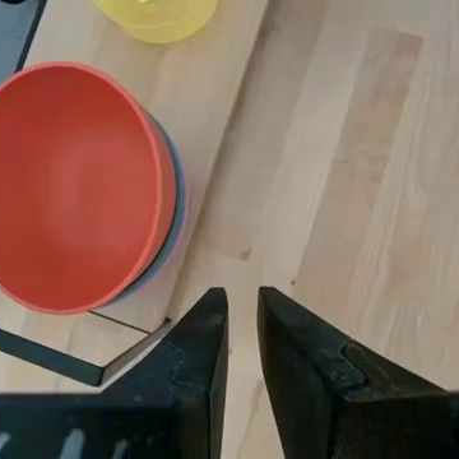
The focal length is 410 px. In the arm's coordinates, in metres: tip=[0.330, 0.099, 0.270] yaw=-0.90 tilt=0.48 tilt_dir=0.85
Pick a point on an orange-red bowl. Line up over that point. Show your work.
Orange-red bowl: at (68, 189)
Going straight down, the gripper lands at: (248, 291)
Gap right in the picture ≈ -0.135 m
Gap up in the picture ≈ 0.078 m
Picture right, in the arm's axes = (cos(yaw), sin(yaw)) = (cos(-0.90), sin(-0.90)) = (0.622, -0.783)
Picture up, in the arm's axes = (-sin(yaw), cos(yaw)) = (0.783, 0.622)
Move = gap right × picture right + gap up × picture up = -0.135 × (0.622, -0.783) + 0.078 × (0.783, 0.622) = (-0.023, 0.154) m
Target = tip + move = (0.330, 0.099) + (-0.023, 0.154) = (0.307, 0.253) m
Length of the move = √((-0.023)² + 0.154²) = 0.156 m
Lined up before the move (within 0.02 m)? 0.156 ≥ 0.02, so no
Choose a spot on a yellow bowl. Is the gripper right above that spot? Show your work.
Yellow bowl: at (158, 21)
Going straight down, the gripper lands at: (248, 291)
Gap right in the picture ≈ -0.071 m
Gap up in the picture ≈ 0.225 m
Picture right, in the arm's axes = (cos(yaw), sin(yaw)) = (cos(-0.90), sin(-0.90)) = (0.622, -0.783)
Picture up, in the arm's axes = (-sin(yaw), cos(yaw)) = (0.783, 0.622)
Move = gap right × picture right + gap up × picture up = -0.071 × (0.622, -0.783) + 0.225 × (0.783, 0.622) = (0.132, 0.196) m
Target = tip + move = (0.330, 0.099) + (0.132, 0.196) = (0.462, 0.295) m
Length of the move = √(0.132² + 0.196²) = 0.236 m
Lined up (within 0.02 m)? 0.236 ≥ 0.02, so no
